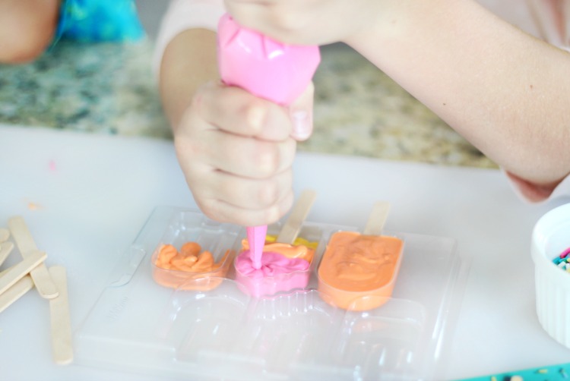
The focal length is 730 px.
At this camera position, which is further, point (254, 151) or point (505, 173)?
point (505, 173)

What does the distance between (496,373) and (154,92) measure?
0.70 m

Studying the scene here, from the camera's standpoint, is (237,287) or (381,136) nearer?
(237,287)

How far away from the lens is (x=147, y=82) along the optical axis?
1.10 meters

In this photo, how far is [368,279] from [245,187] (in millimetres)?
123

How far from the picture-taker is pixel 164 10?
1.23 metres

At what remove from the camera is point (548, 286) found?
512mm

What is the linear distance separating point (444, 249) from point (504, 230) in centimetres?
7

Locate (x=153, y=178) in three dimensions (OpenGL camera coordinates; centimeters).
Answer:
(-13, 1, -73)

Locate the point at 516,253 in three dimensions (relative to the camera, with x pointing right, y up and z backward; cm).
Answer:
(20, -5, -62)

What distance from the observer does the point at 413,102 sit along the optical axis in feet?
3.33

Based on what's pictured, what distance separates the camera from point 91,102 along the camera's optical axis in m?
1.03

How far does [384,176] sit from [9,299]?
0.37 metres

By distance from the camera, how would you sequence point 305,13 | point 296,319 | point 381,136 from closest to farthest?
point 305,13 → point 296,319 → point 381,136

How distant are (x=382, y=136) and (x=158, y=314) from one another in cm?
47

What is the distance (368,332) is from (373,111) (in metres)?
0.53

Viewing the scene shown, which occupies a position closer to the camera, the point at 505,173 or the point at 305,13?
the point at 305,13

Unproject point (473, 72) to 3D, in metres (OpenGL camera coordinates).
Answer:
(0.16, 0.10, -0.61)

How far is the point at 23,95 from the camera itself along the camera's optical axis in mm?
1044

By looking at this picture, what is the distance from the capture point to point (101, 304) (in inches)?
21.8

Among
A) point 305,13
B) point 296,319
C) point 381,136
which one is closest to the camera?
point 305,13

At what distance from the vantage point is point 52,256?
2.05 feet

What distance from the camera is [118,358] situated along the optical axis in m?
0.52
